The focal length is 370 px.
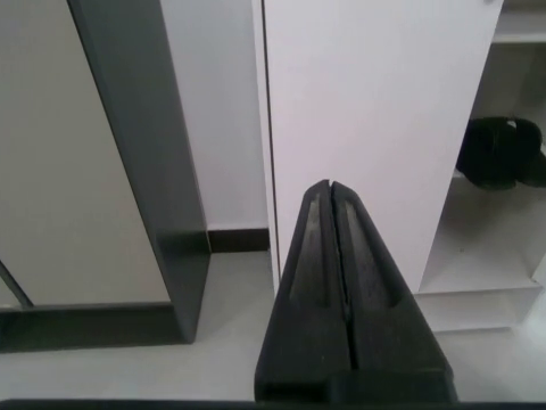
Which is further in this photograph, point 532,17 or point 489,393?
point 489,393

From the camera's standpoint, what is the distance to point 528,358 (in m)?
0.669

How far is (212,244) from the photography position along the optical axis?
0.923 m

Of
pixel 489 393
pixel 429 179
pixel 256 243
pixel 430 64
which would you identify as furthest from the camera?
pixel 256 243

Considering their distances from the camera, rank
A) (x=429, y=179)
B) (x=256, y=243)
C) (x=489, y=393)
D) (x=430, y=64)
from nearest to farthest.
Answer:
1. (x=430, y=64)
2. (x=429, y=179)
3. (x=489, y=393)
4. (x=256, y=243)

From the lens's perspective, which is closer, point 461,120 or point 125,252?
point 461,120

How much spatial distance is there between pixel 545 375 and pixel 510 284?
0.192m

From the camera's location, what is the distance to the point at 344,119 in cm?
44.7

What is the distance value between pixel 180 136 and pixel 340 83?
1.271 feet

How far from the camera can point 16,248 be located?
579mm

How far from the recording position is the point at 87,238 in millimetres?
568

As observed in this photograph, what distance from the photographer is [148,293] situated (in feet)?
2.104

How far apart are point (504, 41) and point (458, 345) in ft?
1.826

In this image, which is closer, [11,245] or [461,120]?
[461,120]

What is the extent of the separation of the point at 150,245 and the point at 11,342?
415 millimetres

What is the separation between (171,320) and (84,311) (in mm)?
171

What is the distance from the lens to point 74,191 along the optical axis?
51.9 centimetres

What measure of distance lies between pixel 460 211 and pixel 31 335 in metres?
0.923

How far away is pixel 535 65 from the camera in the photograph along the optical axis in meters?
0.637

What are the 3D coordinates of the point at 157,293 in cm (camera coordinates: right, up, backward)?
(-19.6, -15.1, -64.2)

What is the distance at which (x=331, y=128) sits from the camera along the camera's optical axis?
45.5cm

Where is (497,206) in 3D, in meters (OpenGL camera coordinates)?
(0.491, -0.004, -0.766)

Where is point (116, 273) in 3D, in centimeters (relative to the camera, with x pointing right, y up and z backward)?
(-25.2, -11.2, -61.3)
